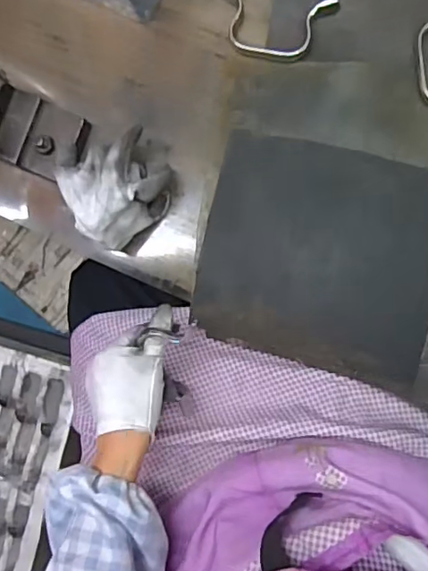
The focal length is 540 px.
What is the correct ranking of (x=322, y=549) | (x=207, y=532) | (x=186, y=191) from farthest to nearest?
(x=186, y=191) → (x=207, y=532) → (x=322, y=549)

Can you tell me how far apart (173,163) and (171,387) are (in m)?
0.20

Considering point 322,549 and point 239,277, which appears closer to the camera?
point 322,549

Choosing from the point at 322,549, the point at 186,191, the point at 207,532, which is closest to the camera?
the point at 322,549

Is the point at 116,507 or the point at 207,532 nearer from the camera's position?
the point at 116,507

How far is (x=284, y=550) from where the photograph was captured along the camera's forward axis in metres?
0.39

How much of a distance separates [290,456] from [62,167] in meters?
0.30

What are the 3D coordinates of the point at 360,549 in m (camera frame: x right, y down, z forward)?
(0.106, 0.189, 0.375)

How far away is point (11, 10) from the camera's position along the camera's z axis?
53.6cm

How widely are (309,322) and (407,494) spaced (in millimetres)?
166

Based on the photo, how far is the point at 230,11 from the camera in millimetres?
506

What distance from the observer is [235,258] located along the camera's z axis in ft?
1.58

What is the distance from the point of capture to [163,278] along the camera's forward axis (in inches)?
19.75

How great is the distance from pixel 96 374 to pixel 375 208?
0.905 feet

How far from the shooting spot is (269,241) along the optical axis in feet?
1.57

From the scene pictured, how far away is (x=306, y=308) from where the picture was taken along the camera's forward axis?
47.3 cm

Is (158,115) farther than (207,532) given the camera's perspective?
Yes

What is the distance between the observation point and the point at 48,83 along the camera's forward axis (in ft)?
1.69

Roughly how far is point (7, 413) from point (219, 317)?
446 mm

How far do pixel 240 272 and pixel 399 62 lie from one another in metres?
0.23

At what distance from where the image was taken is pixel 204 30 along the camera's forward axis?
0.51 meters

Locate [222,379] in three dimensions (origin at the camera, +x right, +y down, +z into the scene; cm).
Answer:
(0.9, 9.6, 54.0)

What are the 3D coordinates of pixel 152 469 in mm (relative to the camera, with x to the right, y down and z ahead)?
(-60, 181, 520)
